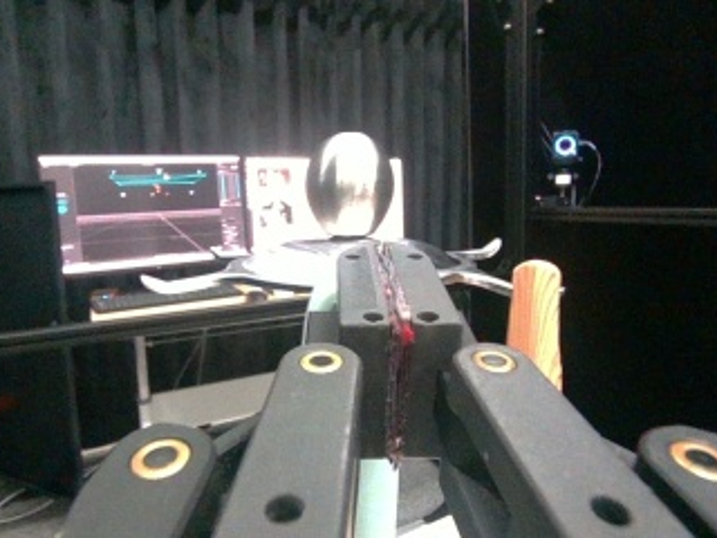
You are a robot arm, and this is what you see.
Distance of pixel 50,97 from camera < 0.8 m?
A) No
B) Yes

A

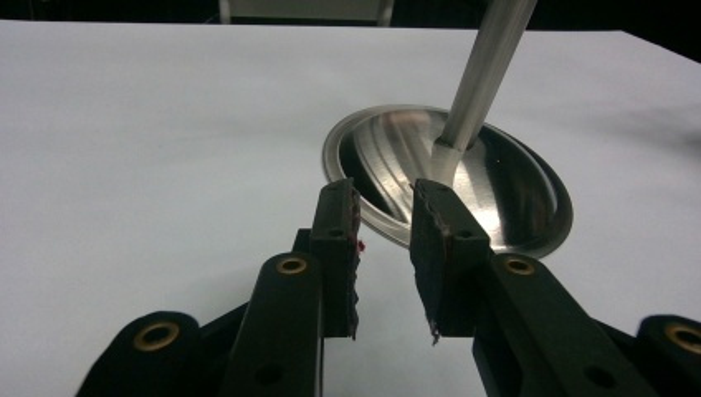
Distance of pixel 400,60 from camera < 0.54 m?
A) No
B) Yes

B

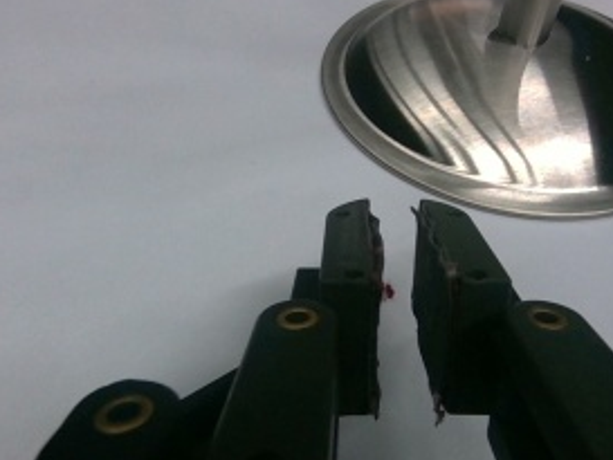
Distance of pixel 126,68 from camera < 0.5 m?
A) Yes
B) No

A

